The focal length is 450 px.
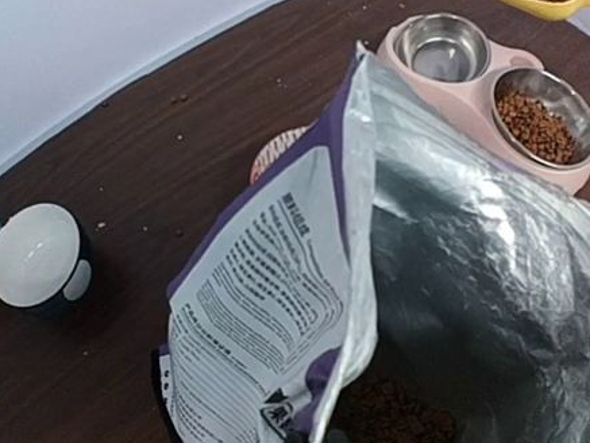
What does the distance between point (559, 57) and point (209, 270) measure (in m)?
0.630

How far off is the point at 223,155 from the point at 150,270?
0.152 metres

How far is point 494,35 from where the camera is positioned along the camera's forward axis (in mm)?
585

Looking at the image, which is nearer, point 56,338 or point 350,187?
point 350,187

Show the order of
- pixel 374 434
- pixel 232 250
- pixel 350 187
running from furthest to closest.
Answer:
pixel 374 434
pixel 232 250
pixel 350 187

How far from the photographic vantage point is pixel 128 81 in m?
0.579

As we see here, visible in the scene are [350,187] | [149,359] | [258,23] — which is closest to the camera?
[350,187]

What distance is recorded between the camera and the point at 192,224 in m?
0.464

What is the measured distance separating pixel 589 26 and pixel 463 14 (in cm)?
26.6

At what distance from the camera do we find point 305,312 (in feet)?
0.431

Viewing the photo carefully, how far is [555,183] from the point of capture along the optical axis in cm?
41.2

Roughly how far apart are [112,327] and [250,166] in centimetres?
22.3

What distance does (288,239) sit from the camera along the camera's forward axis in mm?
143

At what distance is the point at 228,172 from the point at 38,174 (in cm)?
25.5

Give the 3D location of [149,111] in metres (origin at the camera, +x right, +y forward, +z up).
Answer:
(-0.186, 0.548, 0.139)

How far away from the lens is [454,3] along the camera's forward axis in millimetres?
626

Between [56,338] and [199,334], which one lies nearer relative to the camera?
[199,334]

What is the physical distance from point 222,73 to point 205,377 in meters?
0.482

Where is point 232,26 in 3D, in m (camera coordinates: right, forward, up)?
(-0.092, 0.621, 0.285)

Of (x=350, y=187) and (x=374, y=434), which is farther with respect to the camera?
(x=374, y=434)

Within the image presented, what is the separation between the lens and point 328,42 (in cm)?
58.8

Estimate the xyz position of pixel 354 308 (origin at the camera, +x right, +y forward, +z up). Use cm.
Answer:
(1.4, 10.9, -2.1)

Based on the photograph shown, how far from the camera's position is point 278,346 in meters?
0.137
